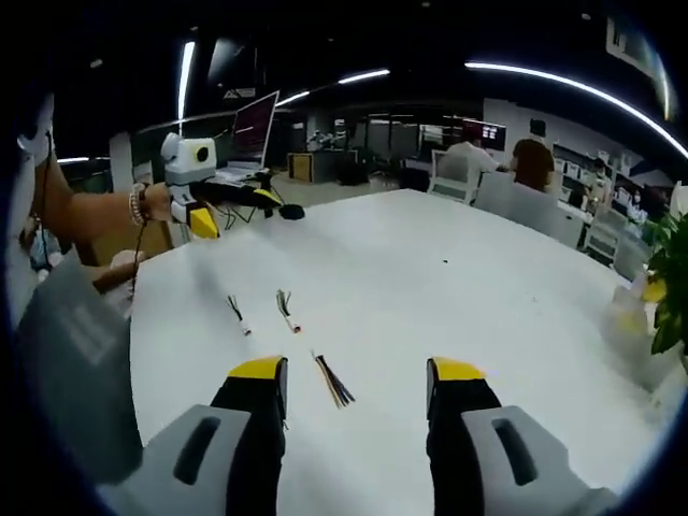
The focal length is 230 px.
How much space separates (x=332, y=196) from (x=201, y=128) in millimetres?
3836

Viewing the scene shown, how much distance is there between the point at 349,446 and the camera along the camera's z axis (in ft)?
0.52

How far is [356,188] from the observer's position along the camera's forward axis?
426.0 cm

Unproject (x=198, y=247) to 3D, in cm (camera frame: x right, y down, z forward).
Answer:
(-39.4, -3.7, 49.3)

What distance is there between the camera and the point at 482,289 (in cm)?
37.3

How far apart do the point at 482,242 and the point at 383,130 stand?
5.05 metres

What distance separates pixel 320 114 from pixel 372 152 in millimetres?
1590

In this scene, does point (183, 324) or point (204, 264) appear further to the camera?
point (204, 264)

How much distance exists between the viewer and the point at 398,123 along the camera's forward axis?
14.604ft

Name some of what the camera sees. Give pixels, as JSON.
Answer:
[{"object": "plant", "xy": [672, 269]}, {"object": "cable", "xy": [333, 382]}]

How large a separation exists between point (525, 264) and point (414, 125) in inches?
200.65

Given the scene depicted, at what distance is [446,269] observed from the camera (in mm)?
436

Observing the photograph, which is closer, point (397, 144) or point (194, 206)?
point (194, 206)

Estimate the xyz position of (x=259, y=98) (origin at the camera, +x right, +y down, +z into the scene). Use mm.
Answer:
(-329, -589, 614)

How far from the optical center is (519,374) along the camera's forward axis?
0.684 feet

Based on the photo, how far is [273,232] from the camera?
1.875 feet

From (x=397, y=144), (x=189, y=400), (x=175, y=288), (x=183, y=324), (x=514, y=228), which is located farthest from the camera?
(x=397, y=144)

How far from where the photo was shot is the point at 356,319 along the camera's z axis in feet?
1.02
